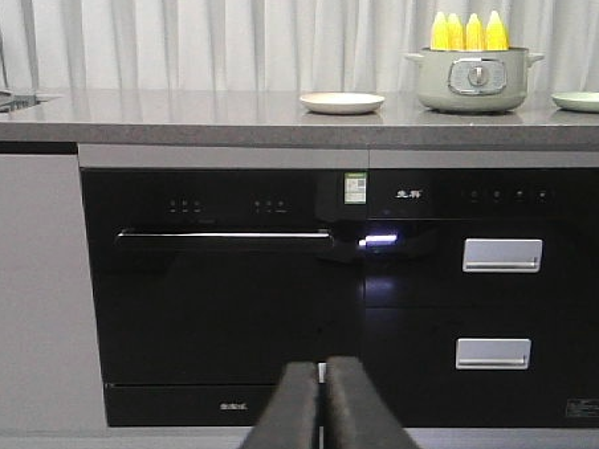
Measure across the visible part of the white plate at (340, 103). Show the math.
True span ~ 17.1 cm
Opposite edges: (302, 103), (381, 103)
Span in pixels = 381 - 302 = 79 px
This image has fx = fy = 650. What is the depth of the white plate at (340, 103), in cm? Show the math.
Distance from the camera = focal length * true span / span in pixels = 650 * 17.1 / 79 = 140.7 cm
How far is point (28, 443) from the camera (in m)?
1.551
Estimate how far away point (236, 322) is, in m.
1.442
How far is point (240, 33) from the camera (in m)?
1.844
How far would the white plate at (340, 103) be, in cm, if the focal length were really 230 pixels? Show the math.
Distance from the camera = focal length * true span / span in pixels = 230 * 17.1 / 79 = 49.8 cm
